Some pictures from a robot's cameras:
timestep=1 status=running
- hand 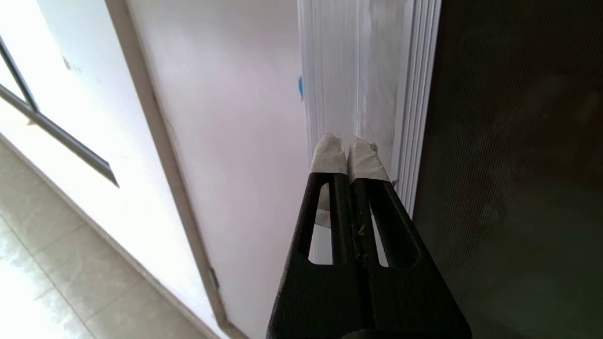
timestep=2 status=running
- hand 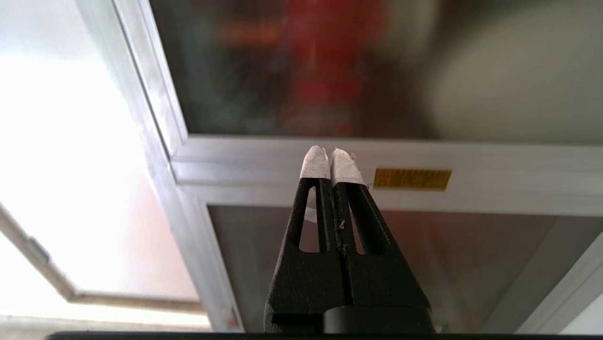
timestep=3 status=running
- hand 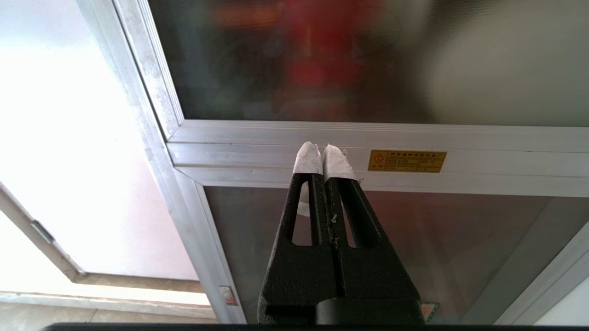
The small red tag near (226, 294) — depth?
65 centimeters

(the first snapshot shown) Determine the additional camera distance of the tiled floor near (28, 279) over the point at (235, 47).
129 centimeters

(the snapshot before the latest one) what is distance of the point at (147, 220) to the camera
81 centimeters

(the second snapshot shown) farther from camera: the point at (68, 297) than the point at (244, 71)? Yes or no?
yes

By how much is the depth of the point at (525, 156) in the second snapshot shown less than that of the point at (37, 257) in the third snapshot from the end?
160 centimeters

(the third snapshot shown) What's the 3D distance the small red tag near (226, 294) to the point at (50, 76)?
57 centimeters

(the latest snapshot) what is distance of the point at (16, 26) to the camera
54 centimeters

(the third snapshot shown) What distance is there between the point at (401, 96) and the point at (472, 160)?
13 centimeters

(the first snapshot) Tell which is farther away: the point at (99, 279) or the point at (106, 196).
the point at (99, 279)

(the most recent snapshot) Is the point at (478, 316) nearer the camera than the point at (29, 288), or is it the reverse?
the point at (478, 316)

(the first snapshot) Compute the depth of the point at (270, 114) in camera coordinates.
59 centimeters

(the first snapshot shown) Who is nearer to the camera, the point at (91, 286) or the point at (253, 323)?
the point at (253, 323)

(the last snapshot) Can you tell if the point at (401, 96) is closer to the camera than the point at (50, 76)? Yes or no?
yes

